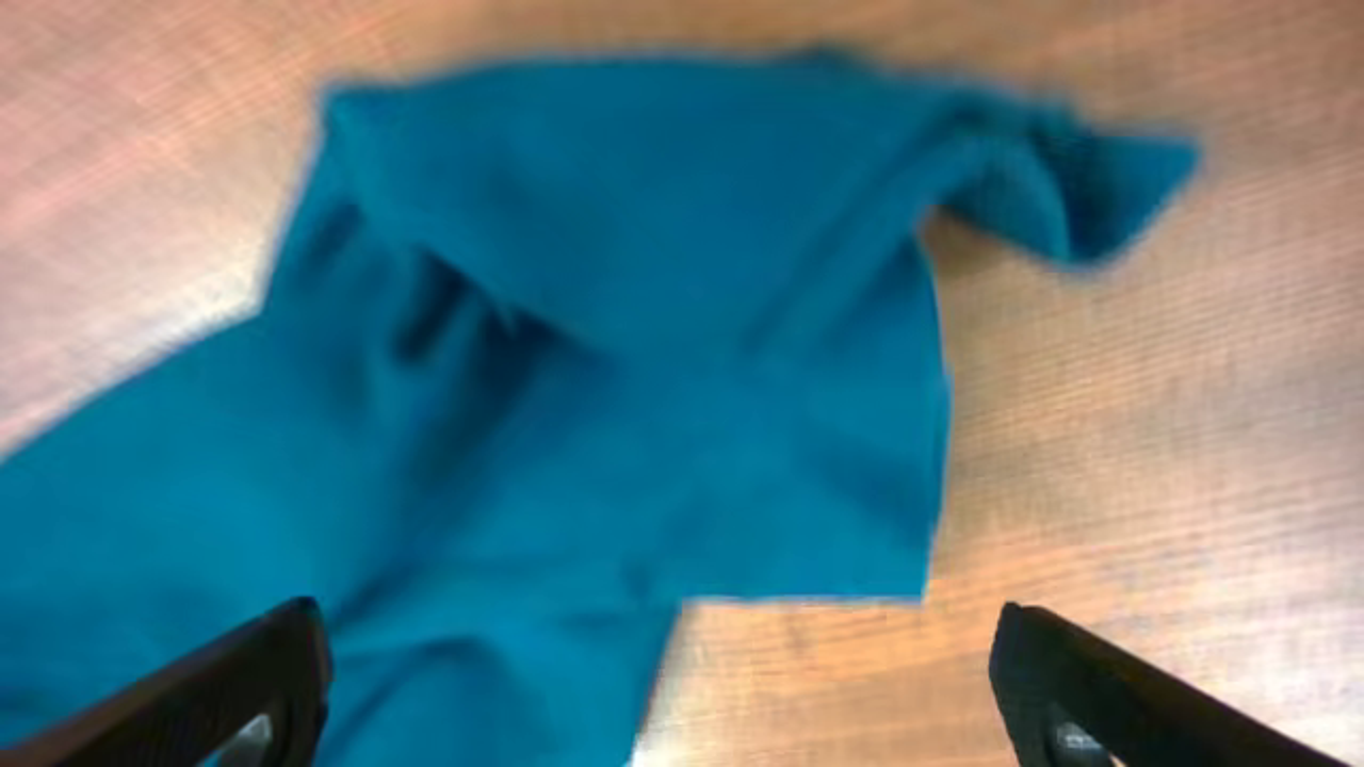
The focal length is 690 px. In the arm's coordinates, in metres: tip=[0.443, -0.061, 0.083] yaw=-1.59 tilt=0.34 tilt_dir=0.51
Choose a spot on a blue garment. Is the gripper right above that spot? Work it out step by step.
Blue garment: at (565, 412)
Where the gripper would land: (737, 467)
Offset right in the image ≈ -0.048 m
Offset up in the image ≈ 0.012 m
Image right, in the arm's axes = (cos(yaw), sin(yaw)) = (cos(-1.59), sin(-1.59)) = (-0.019, -1.000)
Image up, in the arm's axes = (-sin(yaw), cos(yaw)) = (1.000, -0.019)
Move = offset right × image right + offset up × image up = -0.048 × (-0.019, -1.000) + 0.012 × (1.000, -0.019) = (0.013, 0.048) m
Goal = tip + move = (0.443, -0.061) + (0.013, 0.048) = (0.456, -0.013) m
Length of the move = √(0.013² + 0.048²) = 0.050 m
Lined up (within 0.02 m)? 0.050 ≥ 0.02, so no
